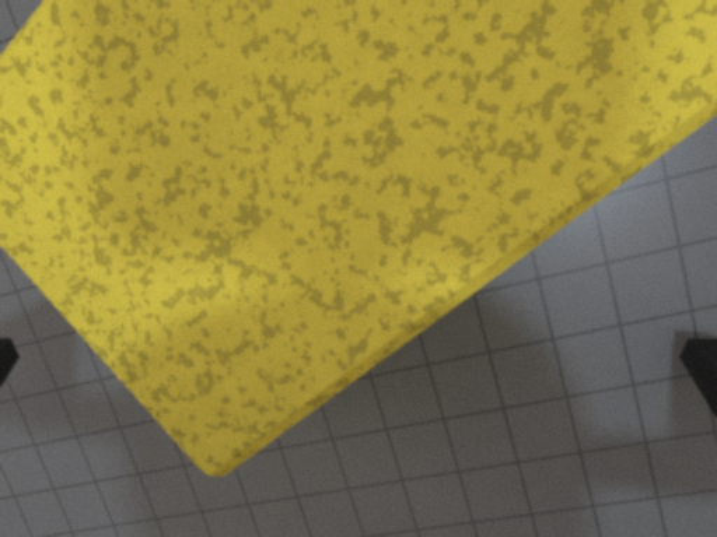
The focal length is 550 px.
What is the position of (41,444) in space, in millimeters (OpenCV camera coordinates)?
(-70, 39, 122)

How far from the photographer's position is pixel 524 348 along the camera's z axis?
0.321ft

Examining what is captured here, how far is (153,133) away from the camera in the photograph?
0.234 ft

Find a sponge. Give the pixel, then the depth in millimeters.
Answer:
(314, 176), 69 millimeters

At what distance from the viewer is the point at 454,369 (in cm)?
10.1

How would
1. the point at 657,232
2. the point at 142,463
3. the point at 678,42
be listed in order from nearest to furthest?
the point at 678,42 < the point at 657,232 < the point at 142,463

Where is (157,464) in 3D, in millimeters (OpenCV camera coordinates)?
(-43, 42, 118)

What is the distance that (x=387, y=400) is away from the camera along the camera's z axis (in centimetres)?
10.5

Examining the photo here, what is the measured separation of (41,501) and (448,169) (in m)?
0.121

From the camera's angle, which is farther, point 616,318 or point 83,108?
point 616,318

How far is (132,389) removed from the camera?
0.265ft

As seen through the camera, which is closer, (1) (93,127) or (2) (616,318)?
(1) (93,127)

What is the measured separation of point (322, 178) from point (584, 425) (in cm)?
6.7

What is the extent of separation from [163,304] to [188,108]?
0.088 feet

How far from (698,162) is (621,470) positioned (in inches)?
2.16

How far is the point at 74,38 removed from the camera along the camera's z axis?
70 mm

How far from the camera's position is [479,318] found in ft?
0.321

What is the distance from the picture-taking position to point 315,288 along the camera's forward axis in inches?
2.84
